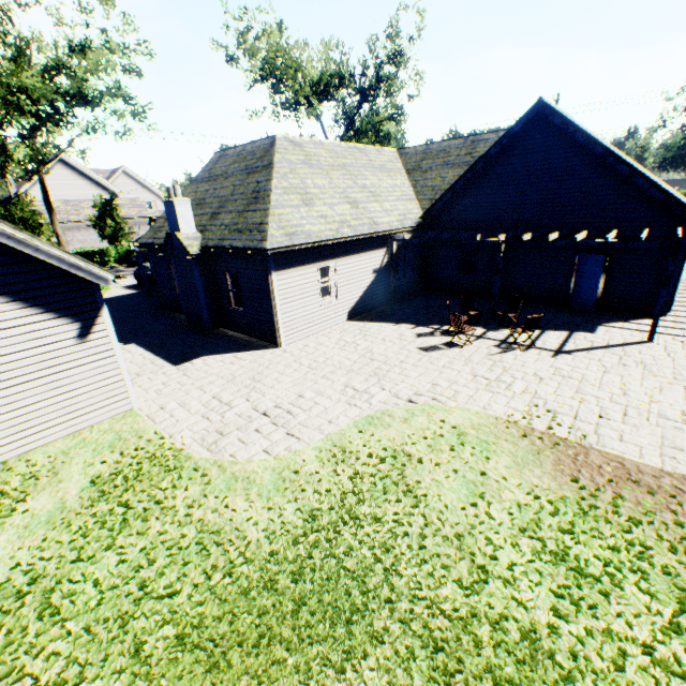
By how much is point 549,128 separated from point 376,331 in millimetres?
10298

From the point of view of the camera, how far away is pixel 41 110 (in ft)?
71.5

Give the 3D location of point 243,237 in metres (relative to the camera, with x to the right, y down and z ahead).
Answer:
(-3.43, -3.65, 11.87)

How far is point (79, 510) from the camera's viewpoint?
19.2ft

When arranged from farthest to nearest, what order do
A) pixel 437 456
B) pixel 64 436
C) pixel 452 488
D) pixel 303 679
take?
pixel 64 436 → pixel 437 456 → pixel 452 488 → pixel 303 679

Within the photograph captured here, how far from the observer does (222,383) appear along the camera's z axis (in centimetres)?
994

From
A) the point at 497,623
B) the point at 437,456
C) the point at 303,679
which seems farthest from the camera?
the point at 437,456

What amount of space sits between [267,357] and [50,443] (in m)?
5.81

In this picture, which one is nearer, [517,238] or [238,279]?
[238,279]

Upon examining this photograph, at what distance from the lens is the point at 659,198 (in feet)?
37.9

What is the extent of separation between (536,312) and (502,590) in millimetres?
12405

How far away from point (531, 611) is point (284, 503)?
363cm

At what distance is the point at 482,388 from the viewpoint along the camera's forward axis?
28.7 feet

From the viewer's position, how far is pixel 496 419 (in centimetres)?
746

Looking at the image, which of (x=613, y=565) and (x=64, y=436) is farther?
(x=64, y=436)

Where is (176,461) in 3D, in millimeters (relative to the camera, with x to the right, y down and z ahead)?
(-3341, 2374, 6875)

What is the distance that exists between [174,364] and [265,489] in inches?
279

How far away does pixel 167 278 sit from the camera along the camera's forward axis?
17031 mm

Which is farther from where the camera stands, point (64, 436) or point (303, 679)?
point (64, 436)

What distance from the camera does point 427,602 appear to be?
411cm

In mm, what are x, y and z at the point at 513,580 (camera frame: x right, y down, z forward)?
(2148, 2982, 4309)

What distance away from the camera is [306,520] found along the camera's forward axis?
5.35m

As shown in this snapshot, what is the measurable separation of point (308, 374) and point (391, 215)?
9783 mm
